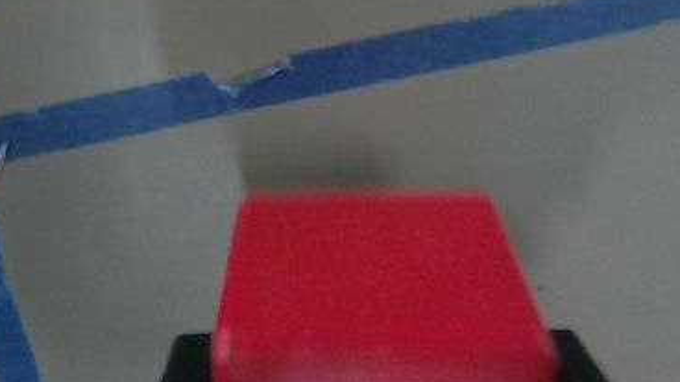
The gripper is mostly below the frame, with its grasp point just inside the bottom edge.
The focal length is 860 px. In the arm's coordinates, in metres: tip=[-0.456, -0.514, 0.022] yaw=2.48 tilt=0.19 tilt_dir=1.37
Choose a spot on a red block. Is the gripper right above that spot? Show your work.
Red block: pixel (385, 362)
Going straight down, the gripper lands at: (372, 376)
Offset right in the picture ≈ -0.002 m
Offset up in the picture ≈ 0.022 m
Picture right, in the arm's axes = (cos(yaw), sin(yaw)) = (cos(2.48), sin(2.48)) = (-0.789, 0.614)
Picture up, in the arm's axes = (-sin(yaw), cos(yaw)) = (-0.614, -0.789)
Move = offset right × picture right + offset up × picture up = -0.002 × (-0.789, 0.614) + 0.022 × (-0.614, -0.789) = (-0.012, -0.019) m
Goal = tip + move = (-0.456, -0.514) + (-0.012, -0.019) = (-0.468, -0.533) m
Distance to move = √((-0.012)² + (-0.019)²) = 0.022 m
Lined up (within 0.02 m)? 0.022 ≥ 0.02, so no
